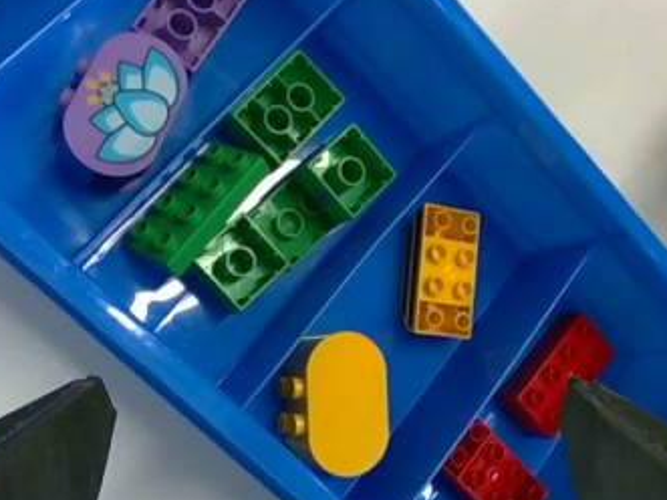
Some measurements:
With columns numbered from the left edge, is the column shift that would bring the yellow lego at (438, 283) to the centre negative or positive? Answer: negative
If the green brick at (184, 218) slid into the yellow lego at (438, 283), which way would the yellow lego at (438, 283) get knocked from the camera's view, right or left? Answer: right
